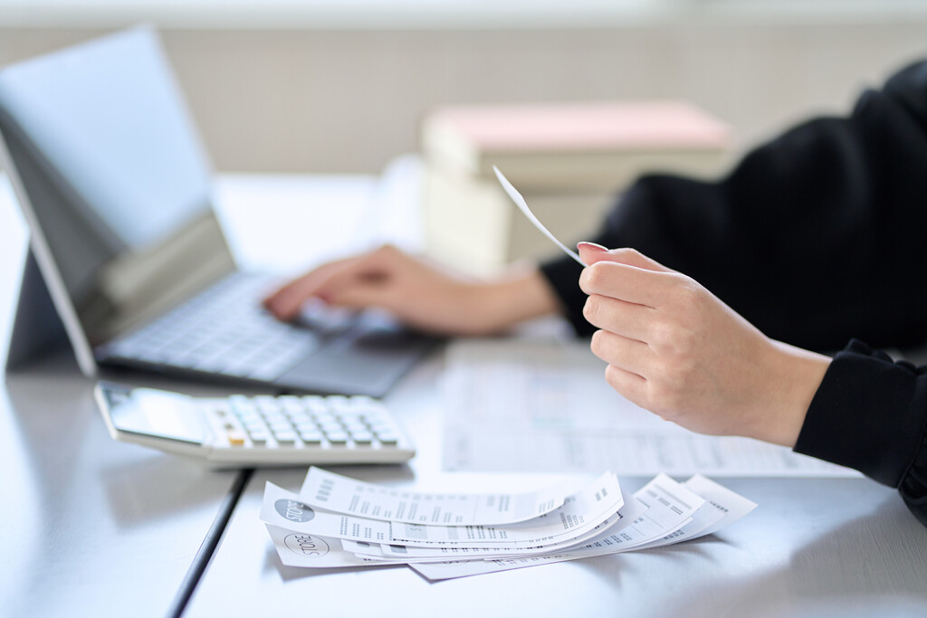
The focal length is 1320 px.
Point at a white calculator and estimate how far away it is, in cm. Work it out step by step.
Position in the image: (256, 426)
Opposite edges: (103, 415), (409, 440)
Apparent span = √((409 - 103)² + (440 - 415)²) = 307 px
Real span ≈ 14.5 cm
Depth = focal length · real span / apparent span = 1320 · 14.5 / 307 = 62.3 cm
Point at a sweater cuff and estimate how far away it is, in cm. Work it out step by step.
Position in the image: (568, 291)
Opposite edges: (555, 260), (586, 335)
Apparent span = √((586 - 555)² + (335 - 260)²) = 81 px
Real span ≈ 4.8 cm
Depth = focal length · real span / apparent span = 1320 · 4.8 / 81 = 78.2 cm
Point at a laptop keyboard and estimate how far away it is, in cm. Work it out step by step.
Position in the image: (222, 335)
Opposite edges: (101, 349), (321, 335)
Apparent span = √((321 - 101)² + (349 - 335)²) = 220 px
Real span ≈ 12.4 cm
Depth = focal length · real span / apparent span = 1320 · 12.4 / 220 = 74.4 cm
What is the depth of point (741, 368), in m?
0.580
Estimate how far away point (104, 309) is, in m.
0.706
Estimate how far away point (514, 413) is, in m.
0.682
